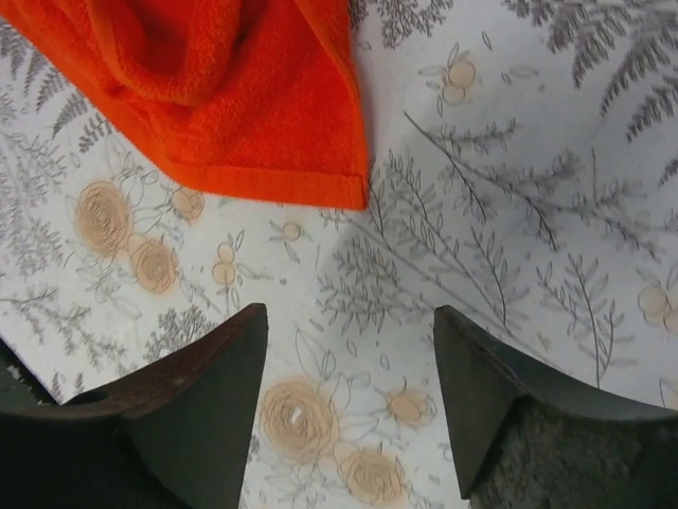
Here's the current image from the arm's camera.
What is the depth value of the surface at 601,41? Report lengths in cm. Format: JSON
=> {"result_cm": 15.3}
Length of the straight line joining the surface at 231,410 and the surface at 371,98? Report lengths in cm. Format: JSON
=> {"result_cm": 13.2}
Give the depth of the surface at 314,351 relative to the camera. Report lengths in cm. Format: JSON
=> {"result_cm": 20.5}
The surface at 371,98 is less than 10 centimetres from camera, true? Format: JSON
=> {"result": false}
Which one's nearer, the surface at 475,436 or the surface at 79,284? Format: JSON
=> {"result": "surface at 475,436"}
